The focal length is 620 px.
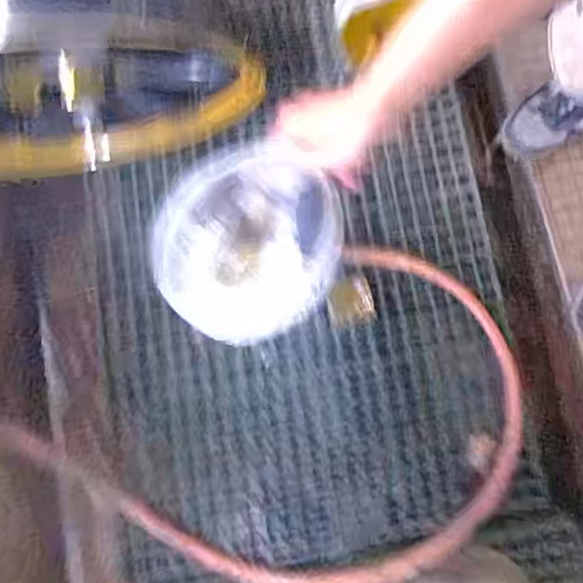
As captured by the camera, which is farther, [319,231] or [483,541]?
[483,541]

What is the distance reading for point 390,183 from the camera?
0.95 metres

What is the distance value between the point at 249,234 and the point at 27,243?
544mm

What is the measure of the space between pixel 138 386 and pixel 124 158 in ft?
1.11

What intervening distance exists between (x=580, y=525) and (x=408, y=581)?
0.859 ft

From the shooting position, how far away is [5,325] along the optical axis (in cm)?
97.5

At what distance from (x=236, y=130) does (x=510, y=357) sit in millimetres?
526

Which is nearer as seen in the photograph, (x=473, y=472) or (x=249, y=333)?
(x=249, y=333)

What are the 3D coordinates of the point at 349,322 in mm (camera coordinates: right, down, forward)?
(91, 38, 964)

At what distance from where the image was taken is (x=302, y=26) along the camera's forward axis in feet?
3.08

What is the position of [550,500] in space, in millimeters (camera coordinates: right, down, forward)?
(381, 292, 954)

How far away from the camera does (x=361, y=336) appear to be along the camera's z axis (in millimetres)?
965

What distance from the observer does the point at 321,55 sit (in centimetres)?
94.7

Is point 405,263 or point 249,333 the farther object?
point 405,263

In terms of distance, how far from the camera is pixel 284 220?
22.57 inches

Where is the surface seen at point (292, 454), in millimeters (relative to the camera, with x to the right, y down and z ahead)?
(10, 222, 988)

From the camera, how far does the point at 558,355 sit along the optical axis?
102.7 cm

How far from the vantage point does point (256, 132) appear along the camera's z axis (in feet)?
3.10

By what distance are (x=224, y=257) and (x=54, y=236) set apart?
53.4 centimetres

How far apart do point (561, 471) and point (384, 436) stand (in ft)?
0.89

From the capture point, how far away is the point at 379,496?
37.86 inches
